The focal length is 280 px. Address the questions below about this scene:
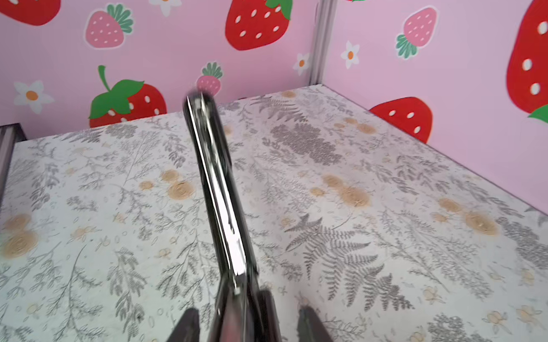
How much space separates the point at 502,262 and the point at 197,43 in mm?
636

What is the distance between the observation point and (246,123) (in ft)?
1.93

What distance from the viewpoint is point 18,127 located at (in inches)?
20.01

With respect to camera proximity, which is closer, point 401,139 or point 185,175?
point 185,175

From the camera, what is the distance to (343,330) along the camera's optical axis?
288 millimetres

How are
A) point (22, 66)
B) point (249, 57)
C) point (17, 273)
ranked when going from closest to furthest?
point (17, 273) < point (22, 66) < point (249, 57)

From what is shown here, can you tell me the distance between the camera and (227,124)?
578 mm

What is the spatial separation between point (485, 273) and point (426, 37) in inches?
16.53

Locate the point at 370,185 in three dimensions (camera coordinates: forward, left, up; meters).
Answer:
(0.471, -0.154, -0.022)

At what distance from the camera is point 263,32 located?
2.268 feet

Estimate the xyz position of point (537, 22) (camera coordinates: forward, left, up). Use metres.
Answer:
(0.443, -0.382, 0.204)

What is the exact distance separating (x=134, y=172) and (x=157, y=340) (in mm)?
260

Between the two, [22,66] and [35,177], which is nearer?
[35,177]

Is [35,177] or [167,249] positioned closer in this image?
[167,249]

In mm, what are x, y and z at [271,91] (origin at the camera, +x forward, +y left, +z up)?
(796, 12, 214)

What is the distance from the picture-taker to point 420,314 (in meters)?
0.31

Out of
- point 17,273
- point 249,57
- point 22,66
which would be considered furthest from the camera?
point 249,57

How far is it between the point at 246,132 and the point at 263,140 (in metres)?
0.04

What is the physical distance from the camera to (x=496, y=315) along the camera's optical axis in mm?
323

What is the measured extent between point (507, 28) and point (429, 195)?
0.905 ft

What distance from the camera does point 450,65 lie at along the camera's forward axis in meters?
0.55

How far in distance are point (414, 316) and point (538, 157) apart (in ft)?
1.16

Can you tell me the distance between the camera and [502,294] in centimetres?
34.3
